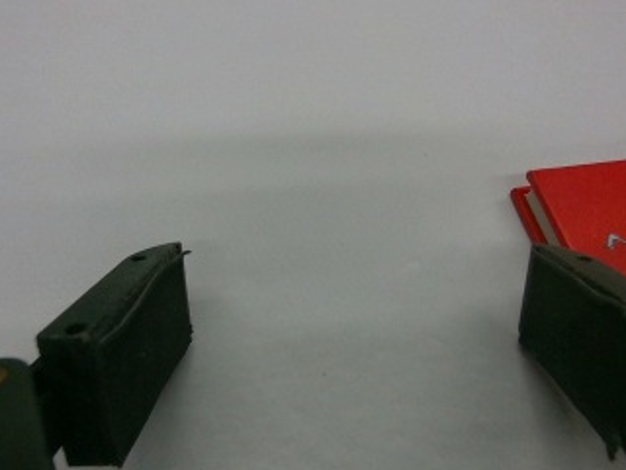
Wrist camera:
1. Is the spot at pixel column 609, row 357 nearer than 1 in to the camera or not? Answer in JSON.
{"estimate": false}
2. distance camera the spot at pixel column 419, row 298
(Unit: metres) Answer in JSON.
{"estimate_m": 0.106}
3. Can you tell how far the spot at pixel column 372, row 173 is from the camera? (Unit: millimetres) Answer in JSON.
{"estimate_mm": 126}
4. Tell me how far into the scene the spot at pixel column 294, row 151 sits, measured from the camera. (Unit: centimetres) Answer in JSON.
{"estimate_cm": 12.9}
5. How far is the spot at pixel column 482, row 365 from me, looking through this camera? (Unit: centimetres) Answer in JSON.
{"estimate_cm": 9.8}
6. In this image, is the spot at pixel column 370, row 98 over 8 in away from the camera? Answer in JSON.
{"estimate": false}
